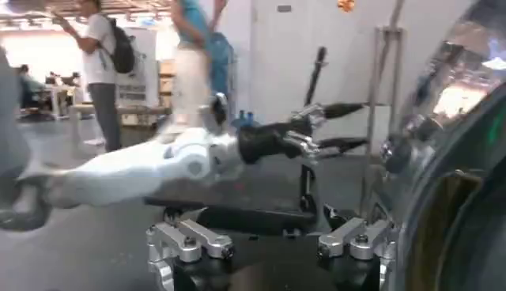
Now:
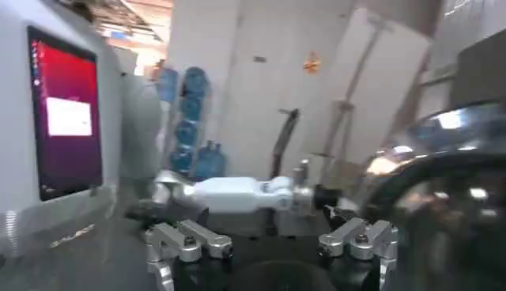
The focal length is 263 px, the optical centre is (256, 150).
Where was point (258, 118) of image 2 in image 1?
[291, 77]
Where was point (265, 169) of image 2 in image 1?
hidden
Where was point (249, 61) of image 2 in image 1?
[273, 13]
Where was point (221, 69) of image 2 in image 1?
[243, 30]
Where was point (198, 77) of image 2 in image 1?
[218, 43]
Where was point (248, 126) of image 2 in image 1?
[282, 87]
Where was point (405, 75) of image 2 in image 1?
out of view
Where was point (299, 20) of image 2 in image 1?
out of view
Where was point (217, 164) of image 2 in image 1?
hidden
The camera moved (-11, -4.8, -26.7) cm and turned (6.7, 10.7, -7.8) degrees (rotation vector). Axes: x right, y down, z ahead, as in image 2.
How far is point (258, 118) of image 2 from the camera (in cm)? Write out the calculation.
Same point in image 1: (291, 77)
Lens distortion: small
Without the rotation = (291, 77) rotated by (-6.7, -10.7, 7.8) degrees = (249, 112)
Shift in x = 249 - 258 = -9 px, too small to triangulate
Estimated depth: about 346.8 cm
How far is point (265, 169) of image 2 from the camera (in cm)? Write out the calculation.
Same point in image 1: hidden, so can't triangulate
Estimated depth: about 352.0 cm
